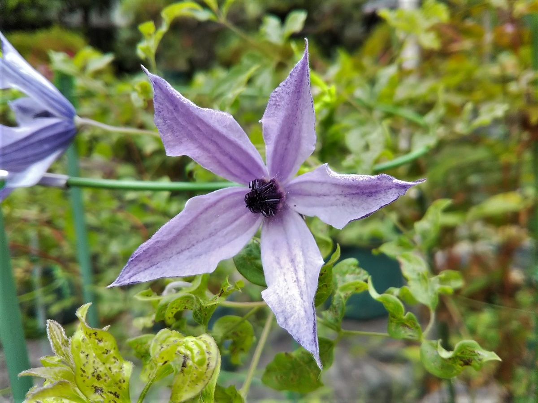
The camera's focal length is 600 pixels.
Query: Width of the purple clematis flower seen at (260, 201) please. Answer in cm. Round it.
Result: 9 cm
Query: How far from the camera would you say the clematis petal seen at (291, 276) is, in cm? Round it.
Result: 17 cm
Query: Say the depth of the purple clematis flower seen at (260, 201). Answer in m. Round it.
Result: 0.18 m
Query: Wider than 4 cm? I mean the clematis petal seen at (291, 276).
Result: No
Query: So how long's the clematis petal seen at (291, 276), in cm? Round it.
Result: 5 cm
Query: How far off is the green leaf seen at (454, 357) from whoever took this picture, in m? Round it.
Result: 0.19 m
